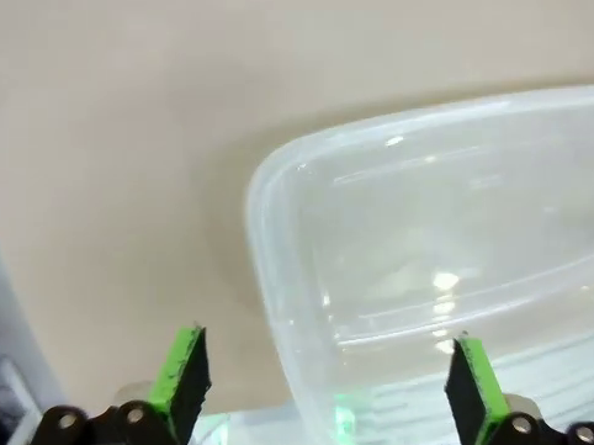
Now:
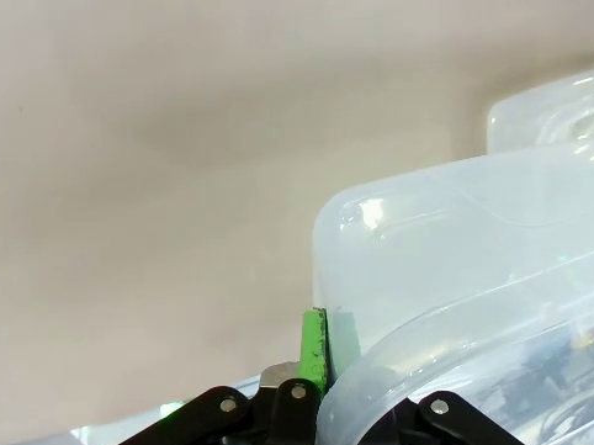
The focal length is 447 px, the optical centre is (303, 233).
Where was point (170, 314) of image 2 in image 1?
[466, 243]
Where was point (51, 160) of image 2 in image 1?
[404, 14]
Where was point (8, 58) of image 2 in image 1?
out of view
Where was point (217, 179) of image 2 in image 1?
[555, 89]
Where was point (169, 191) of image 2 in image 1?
[513, 88]
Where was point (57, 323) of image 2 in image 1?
[326, 230]
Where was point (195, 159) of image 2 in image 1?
[541, 62]
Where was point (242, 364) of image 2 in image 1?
[506, 330]
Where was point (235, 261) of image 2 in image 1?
[547, 189]
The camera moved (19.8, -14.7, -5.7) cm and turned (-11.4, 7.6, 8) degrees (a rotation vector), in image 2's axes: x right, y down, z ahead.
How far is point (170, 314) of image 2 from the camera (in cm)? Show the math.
Match in image 1: (466, 243)
Lens distortion: too large to triangulate
Depth by eye ~ 39.2 cm
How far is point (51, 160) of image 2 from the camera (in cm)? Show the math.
Match in image 1: (404, 14)
Lens distortion: too large to triangulate
Depth by eye ~ 29.5 cm
